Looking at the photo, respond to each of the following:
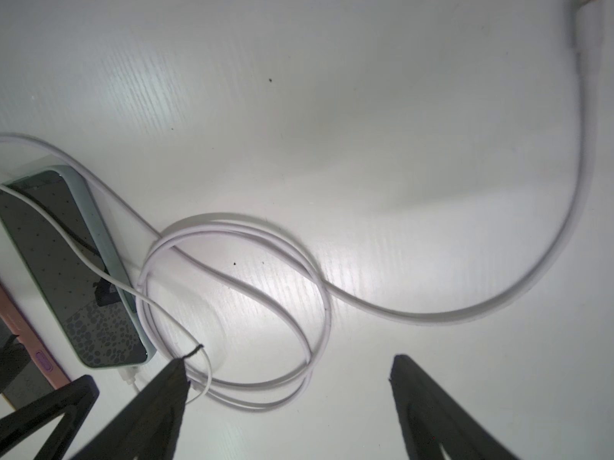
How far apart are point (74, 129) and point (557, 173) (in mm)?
283

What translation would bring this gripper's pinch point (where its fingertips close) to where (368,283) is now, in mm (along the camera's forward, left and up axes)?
(73, -46, 18)

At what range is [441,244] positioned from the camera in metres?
0.157

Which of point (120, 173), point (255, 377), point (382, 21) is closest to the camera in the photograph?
point (382, 21)

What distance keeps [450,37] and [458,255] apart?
106 millimetres

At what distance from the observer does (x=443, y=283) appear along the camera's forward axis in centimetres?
16.4

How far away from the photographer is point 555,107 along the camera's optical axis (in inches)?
5.24

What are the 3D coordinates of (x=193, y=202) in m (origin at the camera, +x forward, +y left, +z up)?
(0.164, 0.075, 0.017)

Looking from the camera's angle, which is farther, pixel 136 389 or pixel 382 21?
pixel 136 389

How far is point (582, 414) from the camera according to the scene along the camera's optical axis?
181 mm

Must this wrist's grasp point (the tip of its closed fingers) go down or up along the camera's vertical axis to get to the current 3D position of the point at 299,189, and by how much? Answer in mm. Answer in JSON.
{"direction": "up", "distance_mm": 72}

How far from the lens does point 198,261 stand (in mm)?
176

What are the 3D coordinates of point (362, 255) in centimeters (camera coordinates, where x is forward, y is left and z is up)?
(16.4, -3.4, -1.5)

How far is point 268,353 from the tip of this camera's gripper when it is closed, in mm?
107

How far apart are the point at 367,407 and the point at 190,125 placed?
0.220m

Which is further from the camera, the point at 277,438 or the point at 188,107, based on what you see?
the point at 277,438

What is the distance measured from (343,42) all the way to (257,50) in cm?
4.5

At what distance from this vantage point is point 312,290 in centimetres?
17.4

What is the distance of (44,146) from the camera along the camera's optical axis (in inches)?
6.42

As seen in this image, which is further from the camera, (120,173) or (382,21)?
(120,173)

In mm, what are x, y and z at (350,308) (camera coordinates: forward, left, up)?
(175, -28, -48)

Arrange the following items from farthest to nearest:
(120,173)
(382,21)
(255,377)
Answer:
(255,377) → (120,173) → (382,21)

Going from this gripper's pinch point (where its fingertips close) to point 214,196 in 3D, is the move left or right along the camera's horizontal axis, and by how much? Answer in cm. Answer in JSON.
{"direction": "left", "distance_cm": 5.3}

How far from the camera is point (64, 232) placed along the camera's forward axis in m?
0.172

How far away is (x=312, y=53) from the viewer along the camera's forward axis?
0.135 m

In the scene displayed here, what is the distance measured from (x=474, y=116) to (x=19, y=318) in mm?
371

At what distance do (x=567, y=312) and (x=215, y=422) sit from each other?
0.863 ft
